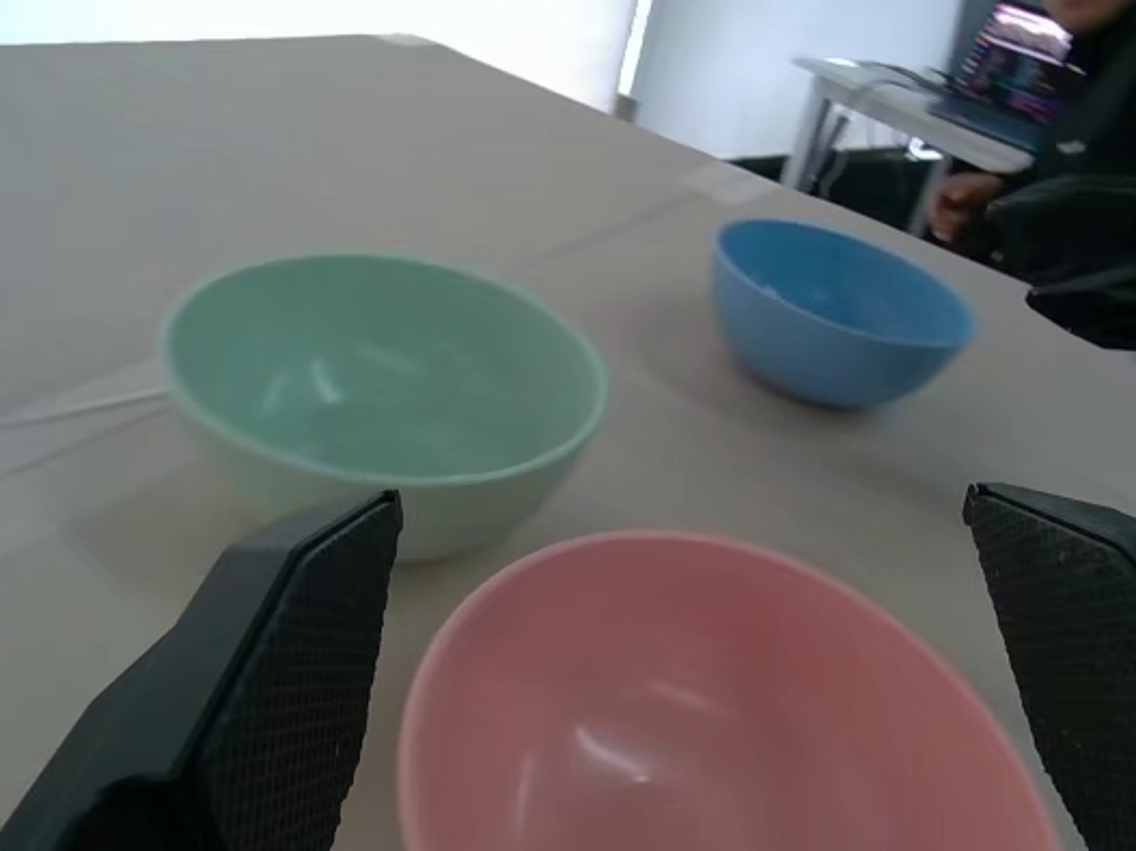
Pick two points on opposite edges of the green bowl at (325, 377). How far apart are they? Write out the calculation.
Real size ≈ 12.5 cm
Opposite edges: (168, 321), (572, 465)
Apparent size = √((572 − 168)² + (465 − 321)²) = 429 px
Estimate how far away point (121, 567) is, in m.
0.242
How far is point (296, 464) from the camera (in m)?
0.204
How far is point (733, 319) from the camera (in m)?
0.390
